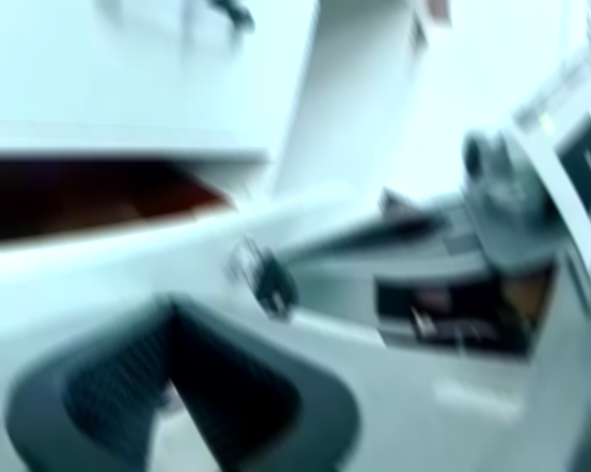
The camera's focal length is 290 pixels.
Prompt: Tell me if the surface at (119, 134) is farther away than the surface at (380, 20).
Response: no

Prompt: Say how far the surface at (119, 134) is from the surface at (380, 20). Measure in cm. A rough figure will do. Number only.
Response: 75

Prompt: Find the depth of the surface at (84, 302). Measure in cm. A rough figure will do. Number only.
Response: 8

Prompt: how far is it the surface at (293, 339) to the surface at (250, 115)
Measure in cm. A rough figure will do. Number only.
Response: 19

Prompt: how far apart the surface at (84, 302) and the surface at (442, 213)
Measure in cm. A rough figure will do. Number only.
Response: 17

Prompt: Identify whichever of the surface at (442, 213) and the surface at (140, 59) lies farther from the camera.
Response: surface at (442, 213)

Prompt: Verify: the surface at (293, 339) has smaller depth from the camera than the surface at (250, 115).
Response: yes

